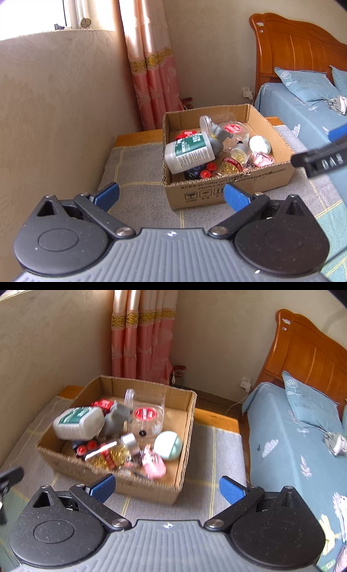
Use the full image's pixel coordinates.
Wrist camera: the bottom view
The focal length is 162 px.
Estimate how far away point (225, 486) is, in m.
0.121
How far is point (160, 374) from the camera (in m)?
1.011
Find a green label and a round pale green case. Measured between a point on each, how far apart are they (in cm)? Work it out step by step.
Green label: at (74, 416), depth ≈ 24.2 cm
Round pale green case: at (168, 445), depth ≈ 29.2 cm
Gap across the image ≈ 16.9 cm
Depth gap = 29.2 - 24.2 = 5.0 cm
Distance = √(gap across the image² + depth gap²) = √(16.9² + 5.0²) = 17.6 cm
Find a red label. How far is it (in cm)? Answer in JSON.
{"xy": [147, 415], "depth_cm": 31.2}
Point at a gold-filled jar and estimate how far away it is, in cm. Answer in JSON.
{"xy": [113, 457], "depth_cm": 24.8}
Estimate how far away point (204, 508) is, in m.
0.265
